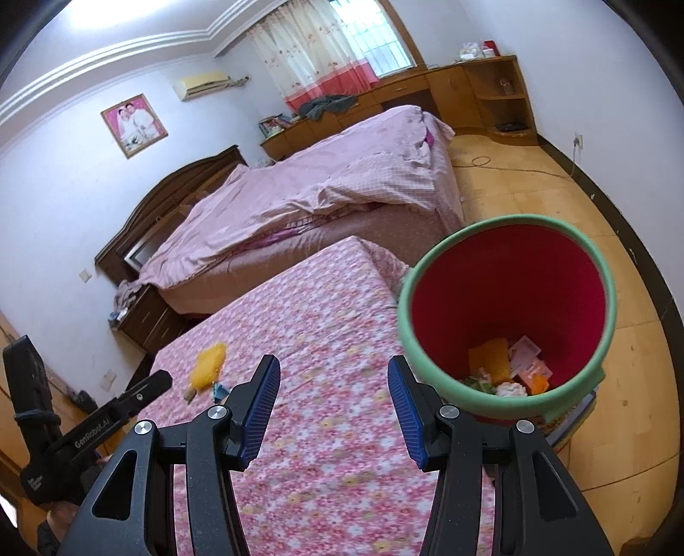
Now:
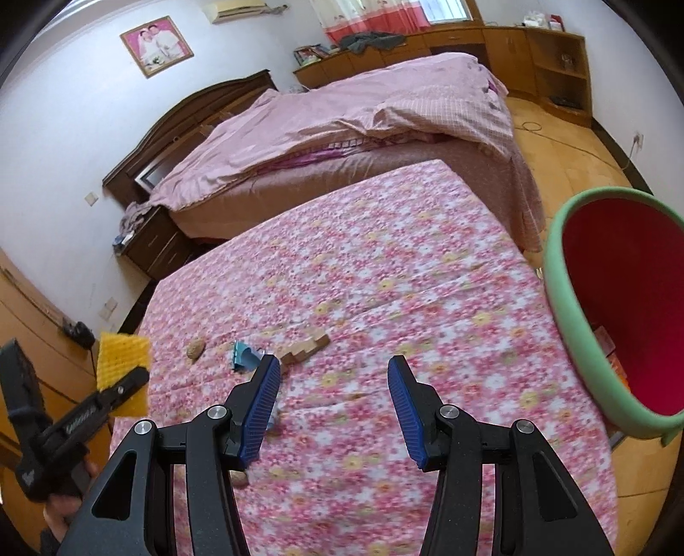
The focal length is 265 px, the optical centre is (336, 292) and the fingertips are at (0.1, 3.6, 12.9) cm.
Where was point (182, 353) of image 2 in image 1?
[181, 398]
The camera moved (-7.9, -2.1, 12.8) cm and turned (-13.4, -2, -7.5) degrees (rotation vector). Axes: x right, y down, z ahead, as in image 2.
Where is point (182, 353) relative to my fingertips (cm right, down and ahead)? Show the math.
Same point in image 1: (181, 398)
Lens distortion: too large to triangulate
Estimated depth ~ 29.0 cm
Right of the camera ~ -19.6 cm
Down from the camera ~ 7.7 cm
From the fingertips = (right, down, depth) - fingertips = (-19.6, 7.7, 29.0) - (0.1, 3.6, 12.9) = (-19.7, 4.1, 16.1) cm
Between the fingers? no
